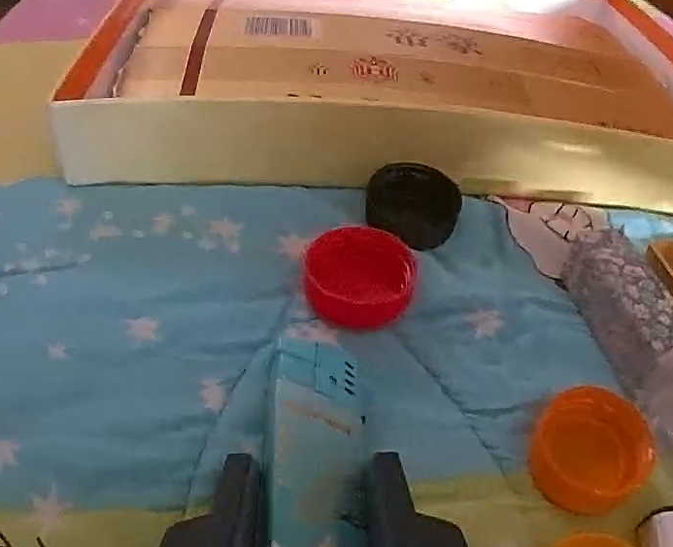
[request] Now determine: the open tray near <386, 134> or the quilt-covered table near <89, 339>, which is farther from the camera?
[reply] Farther: the open tray
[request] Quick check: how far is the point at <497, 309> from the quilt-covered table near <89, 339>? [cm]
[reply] 11.2 cm or so.
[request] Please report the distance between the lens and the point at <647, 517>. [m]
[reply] That's 0.116 m.
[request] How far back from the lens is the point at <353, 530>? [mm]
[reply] Somewhere near 110 mm.
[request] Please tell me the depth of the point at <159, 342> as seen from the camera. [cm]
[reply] 14.7 cm from the camera.
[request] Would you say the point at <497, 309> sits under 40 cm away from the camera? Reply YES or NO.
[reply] YES
